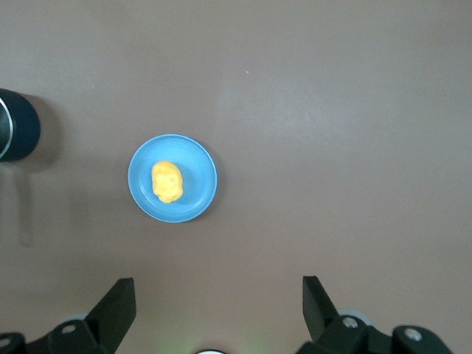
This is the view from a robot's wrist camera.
Judged by actual dimensions rather than image size, the smaller of the blue plate located at (181, 150) and the yellow potato is the yellow potato.
If the black pot located at (20, 128) were picked up and set down at the blue plate located at (181, 150), it would have traveled across the image to the right.
The yellow potato lies, in relation to the black pot located at (20, 128), on the right side of it in the image.
